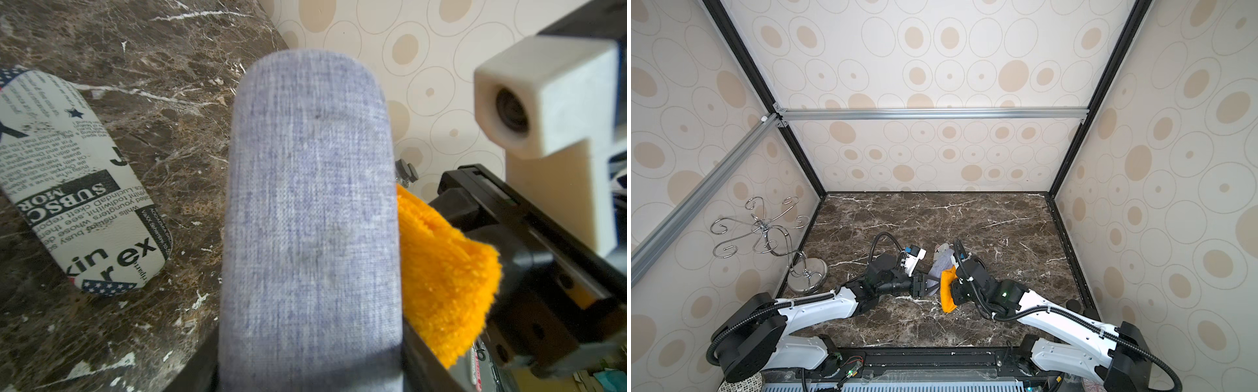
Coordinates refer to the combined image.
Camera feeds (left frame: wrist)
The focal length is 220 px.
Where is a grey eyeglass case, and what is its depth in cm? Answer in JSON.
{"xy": [311, 203], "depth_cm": 6.9}
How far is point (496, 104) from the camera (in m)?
0.087
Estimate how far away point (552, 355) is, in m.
0.098
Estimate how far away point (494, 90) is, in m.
0.083
